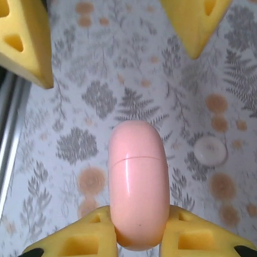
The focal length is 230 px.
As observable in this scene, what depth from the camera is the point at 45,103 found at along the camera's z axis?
0.384 metres

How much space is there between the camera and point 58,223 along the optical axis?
308mm

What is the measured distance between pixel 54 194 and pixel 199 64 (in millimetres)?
342

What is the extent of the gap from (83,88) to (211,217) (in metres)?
0.285

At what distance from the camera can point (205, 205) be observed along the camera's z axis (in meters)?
0.332

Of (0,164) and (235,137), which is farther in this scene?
(235,137)

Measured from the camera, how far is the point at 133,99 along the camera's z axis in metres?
0.400

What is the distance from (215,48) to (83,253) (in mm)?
481

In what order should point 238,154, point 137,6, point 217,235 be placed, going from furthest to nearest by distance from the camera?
point 137,6 > point 238,154 > point 217,235

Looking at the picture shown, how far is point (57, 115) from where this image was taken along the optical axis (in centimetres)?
37.7

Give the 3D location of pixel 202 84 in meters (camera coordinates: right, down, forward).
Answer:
(0.135, -0.080, 0.424)

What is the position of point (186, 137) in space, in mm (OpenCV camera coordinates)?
(94, 15, 376)

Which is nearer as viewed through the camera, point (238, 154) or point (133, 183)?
point (133, 183)

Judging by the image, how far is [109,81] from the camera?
0.412 m

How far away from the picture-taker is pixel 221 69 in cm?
44.4

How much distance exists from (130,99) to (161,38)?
161mm

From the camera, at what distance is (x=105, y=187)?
333 mm
